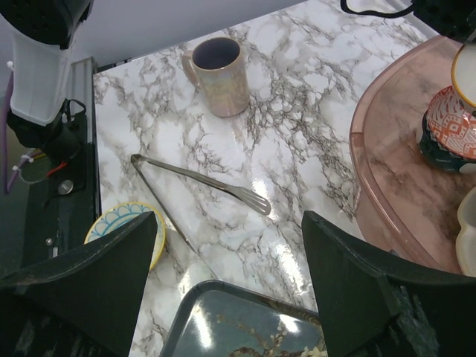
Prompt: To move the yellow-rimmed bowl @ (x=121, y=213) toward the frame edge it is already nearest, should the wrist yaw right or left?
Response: right

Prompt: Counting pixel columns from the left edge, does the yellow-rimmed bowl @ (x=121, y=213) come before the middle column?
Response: yes

